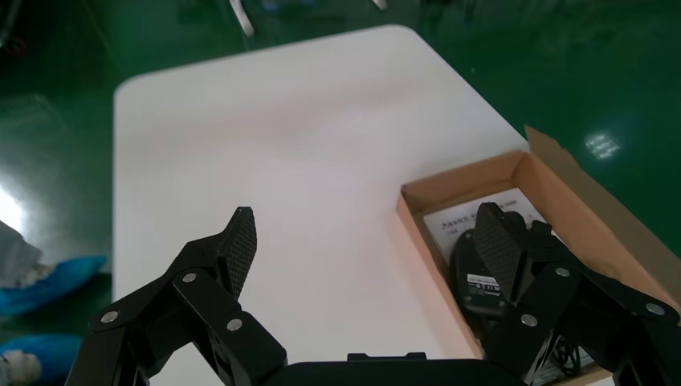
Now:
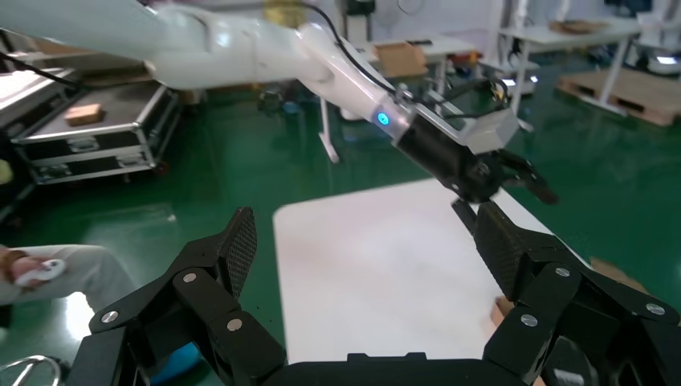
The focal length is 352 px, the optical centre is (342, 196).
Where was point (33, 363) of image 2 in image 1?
out of view
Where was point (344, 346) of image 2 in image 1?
hidden
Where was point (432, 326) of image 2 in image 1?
[319, 229]
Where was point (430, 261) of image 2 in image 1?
[325, 143]
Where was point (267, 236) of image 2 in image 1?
hidden
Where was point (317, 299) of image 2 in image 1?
[164, 205]
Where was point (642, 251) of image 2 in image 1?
[568, 123]
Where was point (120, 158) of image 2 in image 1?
out of view
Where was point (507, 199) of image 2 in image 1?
[432, 58]
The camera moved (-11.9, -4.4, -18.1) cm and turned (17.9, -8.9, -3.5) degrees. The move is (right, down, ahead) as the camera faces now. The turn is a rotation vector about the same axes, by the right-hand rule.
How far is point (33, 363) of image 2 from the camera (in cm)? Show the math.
Same point in image 1: out of view, so can't triangulate
Depth ≈ 133.5 cm
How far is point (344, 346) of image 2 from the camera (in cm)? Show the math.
Same point in image 1: hidden, so can't triangulate
Depth ≈ 56.2 cm
